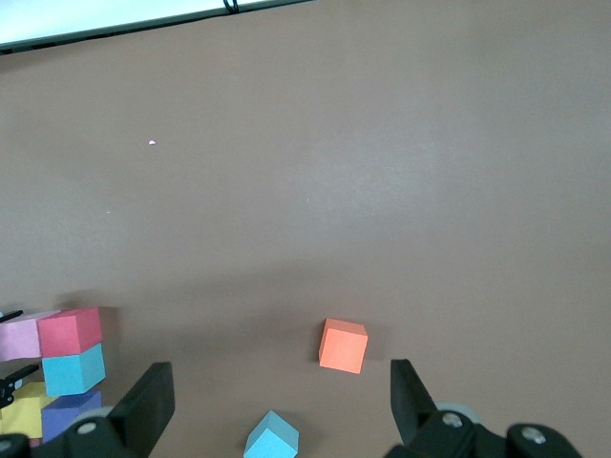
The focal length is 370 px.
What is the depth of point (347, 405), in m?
0.612
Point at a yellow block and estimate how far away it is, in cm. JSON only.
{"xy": [22, 417], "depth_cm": 56.9}
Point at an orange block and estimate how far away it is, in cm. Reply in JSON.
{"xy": [345, 339], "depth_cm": 55.1}
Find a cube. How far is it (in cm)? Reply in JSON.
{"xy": [69, 333], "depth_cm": 55.4}
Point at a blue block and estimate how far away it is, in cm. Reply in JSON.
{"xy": [274, 439], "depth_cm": 55.7}
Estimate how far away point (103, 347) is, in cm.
61.9
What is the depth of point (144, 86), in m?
0.602
